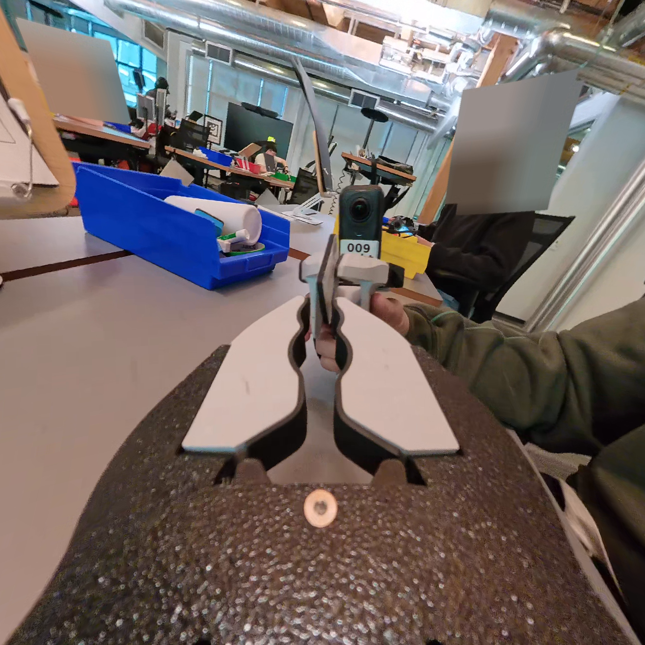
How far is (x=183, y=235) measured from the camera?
370 mm

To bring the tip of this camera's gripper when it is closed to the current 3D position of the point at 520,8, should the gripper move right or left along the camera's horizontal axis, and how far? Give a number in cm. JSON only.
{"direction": "right", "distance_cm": 179.4}

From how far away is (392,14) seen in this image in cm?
338.4

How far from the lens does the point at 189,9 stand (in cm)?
457.4

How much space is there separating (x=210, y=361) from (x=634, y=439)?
36.7cm

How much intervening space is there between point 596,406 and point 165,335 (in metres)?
0.46

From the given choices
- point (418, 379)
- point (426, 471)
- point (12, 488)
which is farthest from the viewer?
point (12, 488)

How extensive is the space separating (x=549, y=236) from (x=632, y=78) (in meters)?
3.01

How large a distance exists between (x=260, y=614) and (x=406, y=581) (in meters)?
0.02

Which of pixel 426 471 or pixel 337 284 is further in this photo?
pixel 337 284

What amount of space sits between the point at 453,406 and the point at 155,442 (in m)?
0.07

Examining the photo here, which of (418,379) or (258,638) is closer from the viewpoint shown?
(258,638)

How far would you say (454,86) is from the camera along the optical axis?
4.05 m

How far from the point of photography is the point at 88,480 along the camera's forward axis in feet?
0.51

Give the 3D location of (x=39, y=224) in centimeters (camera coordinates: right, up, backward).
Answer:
(-44.8, 15.5, -42.9)

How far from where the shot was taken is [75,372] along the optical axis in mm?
215

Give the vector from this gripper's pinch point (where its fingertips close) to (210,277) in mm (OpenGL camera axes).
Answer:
(-160, 53, -244)

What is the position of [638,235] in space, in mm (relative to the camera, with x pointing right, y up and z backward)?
(3206, 877, -2743)

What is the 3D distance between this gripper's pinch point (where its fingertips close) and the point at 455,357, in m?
0.23

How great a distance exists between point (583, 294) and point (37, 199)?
4.37 m

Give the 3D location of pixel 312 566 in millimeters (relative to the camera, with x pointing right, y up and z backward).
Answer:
(-2, -38, -42)

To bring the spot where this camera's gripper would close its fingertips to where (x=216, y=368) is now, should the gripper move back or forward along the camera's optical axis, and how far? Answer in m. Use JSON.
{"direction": "back", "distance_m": 0.059}

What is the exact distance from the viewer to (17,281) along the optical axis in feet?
0.95

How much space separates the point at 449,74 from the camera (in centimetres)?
410.4

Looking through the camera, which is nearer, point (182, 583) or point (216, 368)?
point (182, 583)

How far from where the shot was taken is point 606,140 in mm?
2901

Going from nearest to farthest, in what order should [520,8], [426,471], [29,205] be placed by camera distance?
[426,471]
[29,205]
[520,8]
